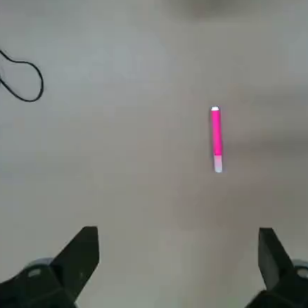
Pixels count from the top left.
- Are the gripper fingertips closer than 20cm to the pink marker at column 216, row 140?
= no
